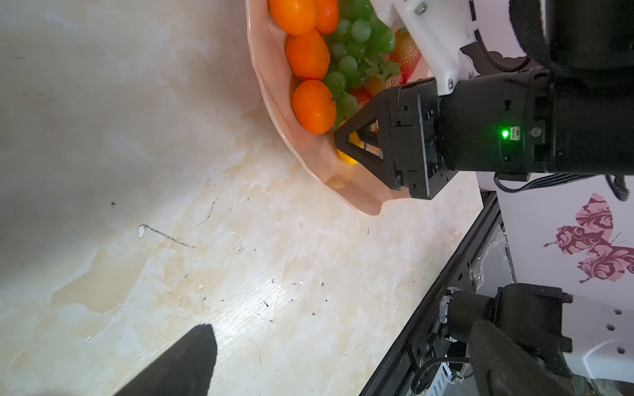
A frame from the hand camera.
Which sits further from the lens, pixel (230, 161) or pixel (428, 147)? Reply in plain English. Pixel (230, 161) is further.
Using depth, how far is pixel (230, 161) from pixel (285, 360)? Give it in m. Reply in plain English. Around 0.161 m, point to point.
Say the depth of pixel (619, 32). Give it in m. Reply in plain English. Maybe 0.093 m.
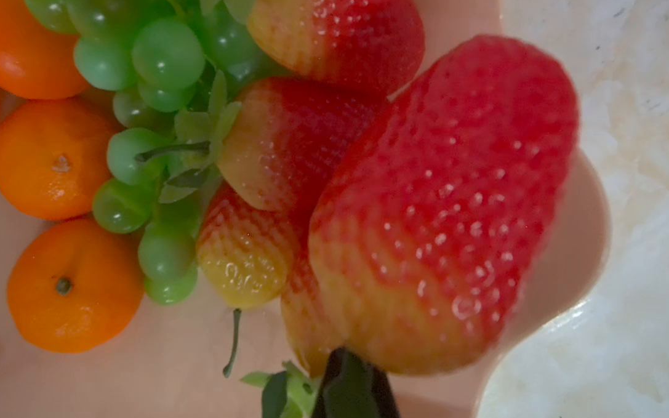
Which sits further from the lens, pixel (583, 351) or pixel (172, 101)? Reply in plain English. Pixel (583, 351) is further.
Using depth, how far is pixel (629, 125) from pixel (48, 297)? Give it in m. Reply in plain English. Around 0.228 m, point to point.
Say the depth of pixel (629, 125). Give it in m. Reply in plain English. Maybe 0.161 m.
